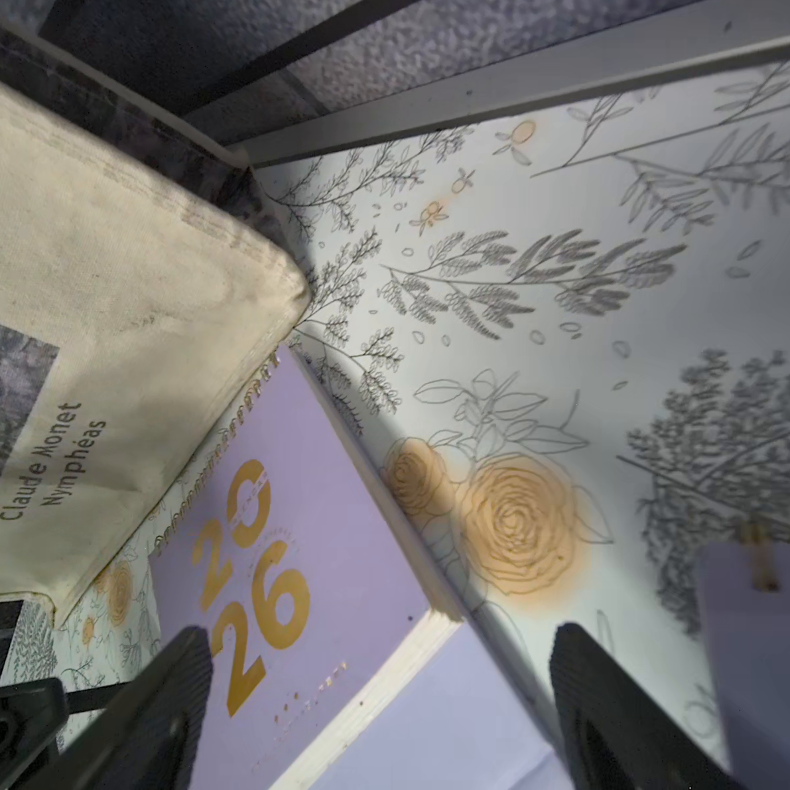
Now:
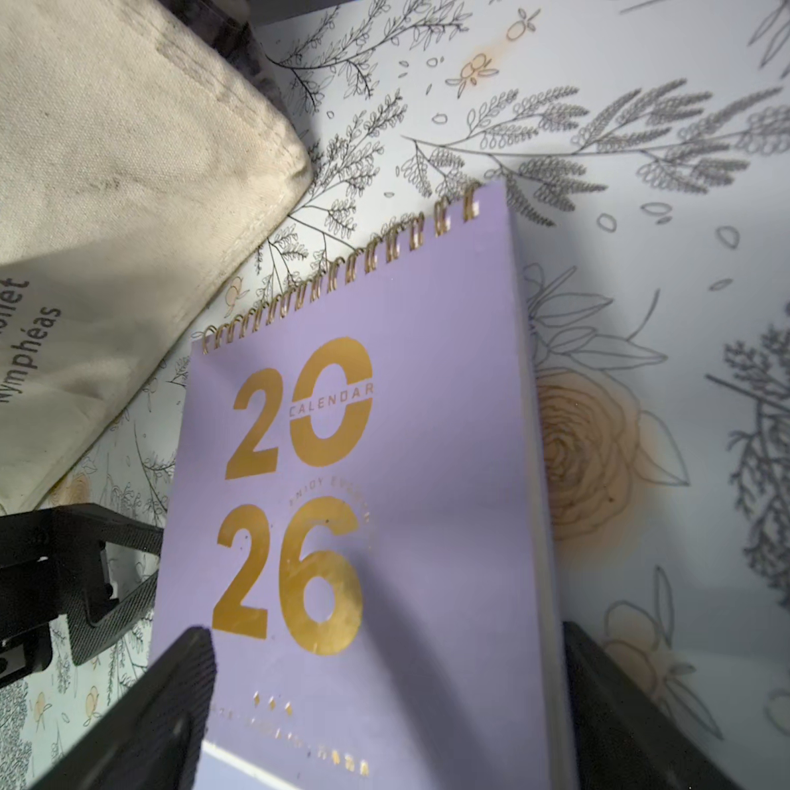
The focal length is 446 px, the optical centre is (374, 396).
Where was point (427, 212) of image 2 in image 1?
[404, 327]
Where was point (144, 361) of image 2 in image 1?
[177, 456]
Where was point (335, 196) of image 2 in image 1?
[330, 312]
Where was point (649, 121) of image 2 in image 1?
[559, 260]
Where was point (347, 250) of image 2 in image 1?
[343, 357]
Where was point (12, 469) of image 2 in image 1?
[60, 562]
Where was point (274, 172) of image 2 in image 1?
[279, 294]
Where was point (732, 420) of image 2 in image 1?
[638, 490]
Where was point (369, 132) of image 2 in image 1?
[354, 260]
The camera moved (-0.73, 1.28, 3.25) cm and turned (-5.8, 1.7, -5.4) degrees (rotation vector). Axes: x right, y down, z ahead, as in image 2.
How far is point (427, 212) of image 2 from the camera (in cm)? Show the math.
Same point in image 1: (404, 327)
Lens distortion: small, but non-square pixels can throw off triangulation
Depth ≈ 14.6 cm
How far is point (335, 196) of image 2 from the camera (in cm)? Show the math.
Same point in image 1: (330, 312)
Lens distortion: small, but non-square pixels can throw off triangulation
Depth ≈ 17.7 cm
